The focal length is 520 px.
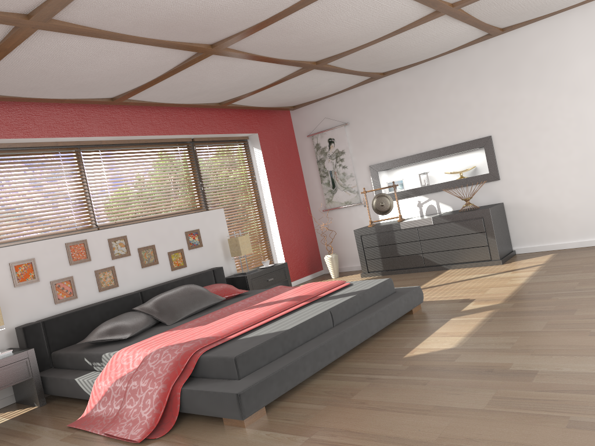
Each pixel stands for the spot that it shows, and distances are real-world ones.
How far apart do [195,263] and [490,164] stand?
11.4ft

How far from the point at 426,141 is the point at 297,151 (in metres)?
1.96

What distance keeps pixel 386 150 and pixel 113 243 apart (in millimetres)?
3559

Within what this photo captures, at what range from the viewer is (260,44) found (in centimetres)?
410

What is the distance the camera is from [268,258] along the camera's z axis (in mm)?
6895

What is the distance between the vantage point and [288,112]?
7427 millimetres

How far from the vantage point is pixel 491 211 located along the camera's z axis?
5.42 metres

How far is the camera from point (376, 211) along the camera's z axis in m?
6.43

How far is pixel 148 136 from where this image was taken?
549cm

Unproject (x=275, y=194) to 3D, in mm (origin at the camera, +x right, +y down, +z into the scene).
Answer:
(-301, -379, 6932)

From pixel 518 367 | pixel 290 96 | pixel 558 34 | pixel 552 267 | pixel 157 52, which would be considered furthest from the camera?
pixel 290 96

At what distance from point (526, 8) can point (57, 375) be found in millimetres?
4884

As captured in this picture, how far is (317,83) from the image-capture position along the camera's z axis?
5.75 metres

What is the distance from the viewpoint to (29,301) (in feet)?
13.8

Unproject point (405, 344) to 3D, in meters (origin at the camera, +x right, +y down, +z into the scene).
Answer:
(0.71, 0.80, 3.40)

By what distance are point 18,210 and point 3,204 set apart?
0.13 m

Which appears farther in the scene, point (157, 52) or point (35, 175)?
point (35, 175)

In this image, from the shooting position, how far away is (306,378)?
297cm

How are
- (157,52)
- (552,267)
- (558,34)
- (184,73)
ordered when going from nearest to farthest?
1. (157,52)
2. (184,73)
3. (552,267)
4. (558,34)

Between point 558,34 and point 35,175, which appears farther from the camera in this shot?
point 558,34

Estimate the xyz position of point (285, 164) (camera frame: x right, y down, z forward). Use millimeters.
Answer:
(-166, -816, 7198)

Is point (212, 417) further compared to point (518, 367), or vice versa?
point (212, 417)

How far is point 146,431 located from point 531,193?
469 cm
